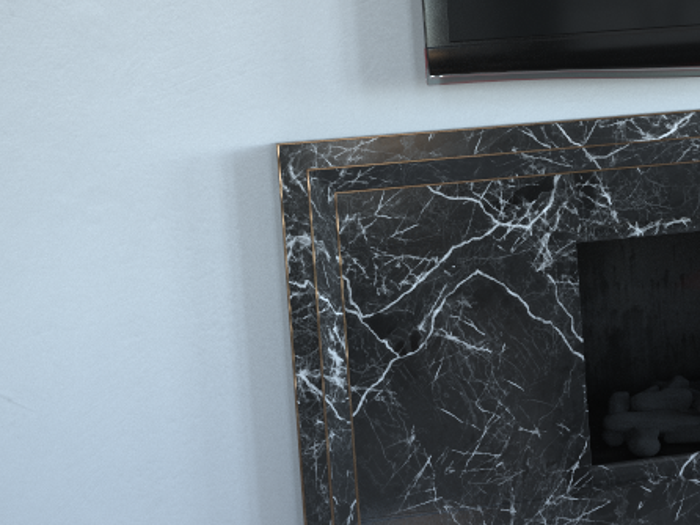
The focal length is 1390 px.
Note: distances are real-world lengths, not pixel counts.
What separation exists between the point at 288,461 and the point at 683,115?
0.92 metres

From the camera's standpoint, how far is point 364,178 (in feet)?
7.86

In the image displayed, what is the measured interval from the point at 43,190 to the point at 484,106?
77cm

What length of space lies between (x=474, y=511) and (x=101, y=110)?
0.95m

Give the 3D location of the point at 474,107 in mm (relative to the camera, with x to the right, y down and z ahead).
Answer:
(221, -273, 2454)

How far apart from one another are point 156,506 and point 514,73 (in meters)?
0.96

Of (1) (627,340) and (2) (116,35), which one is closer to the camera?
(2) (116,35)

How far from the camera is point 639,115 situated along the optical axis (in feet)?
7.88

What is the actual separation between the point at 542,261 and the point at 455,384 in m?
0.26

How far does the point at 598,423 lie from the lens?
256 centimetres

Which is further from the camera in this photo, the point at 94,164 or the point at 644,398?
the point at 644,398

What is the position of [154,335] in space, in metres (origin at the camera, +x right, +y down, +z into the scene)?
(-0.33, 0.12, 2.46)

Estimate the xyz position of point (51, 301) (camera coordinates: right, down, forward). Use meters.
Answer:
(-0.50, 0.06, 2.43)

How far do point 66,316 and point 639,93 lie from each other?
3.52 feet

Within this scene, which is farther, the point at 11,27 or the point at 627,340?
the point at 627,340

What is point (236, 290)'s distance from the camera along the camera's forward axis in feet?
8.07

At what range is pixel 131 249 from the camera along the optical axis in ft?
7.98

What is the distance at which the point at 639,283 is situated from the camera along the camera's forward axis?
2.54 metres

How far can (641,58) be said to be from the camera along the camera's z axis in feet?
7.70

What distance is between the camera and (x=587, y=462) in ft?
8.27

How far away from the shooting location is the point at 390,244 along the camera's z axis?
2438 millimetres
